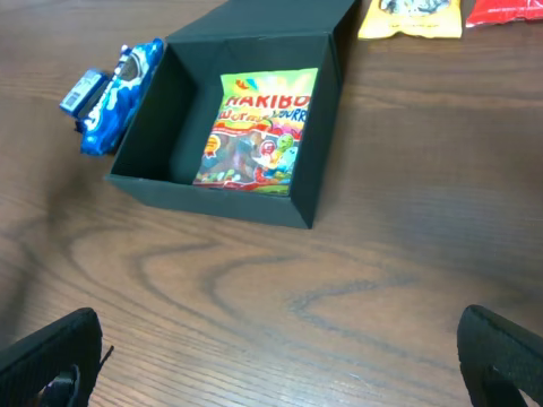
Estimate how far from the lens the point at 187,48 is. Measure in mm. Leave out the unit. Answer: 427
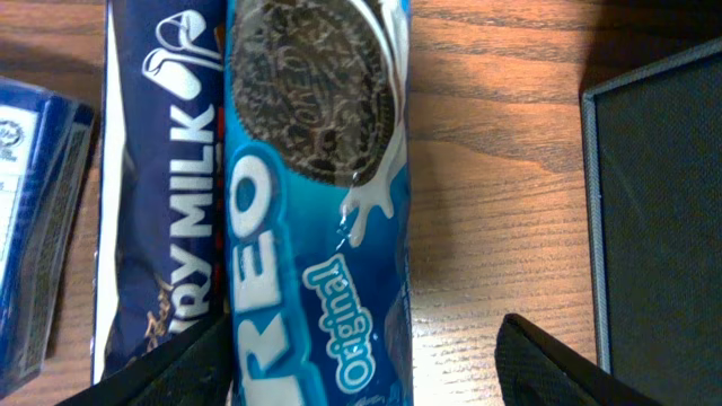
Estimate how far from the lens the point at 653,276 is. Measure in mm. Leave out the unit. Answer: 105
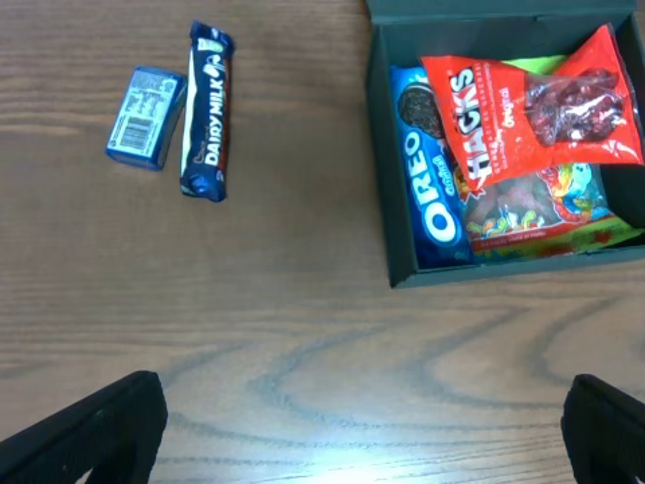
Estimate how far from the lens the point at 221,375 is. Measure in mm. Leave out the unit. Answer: 332
